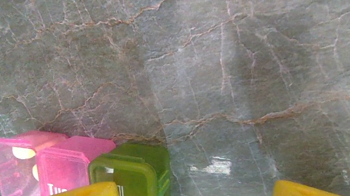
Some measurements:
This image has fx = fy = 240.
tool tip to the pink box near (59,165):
6.0 cm
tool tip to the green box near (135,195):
2.4 cm
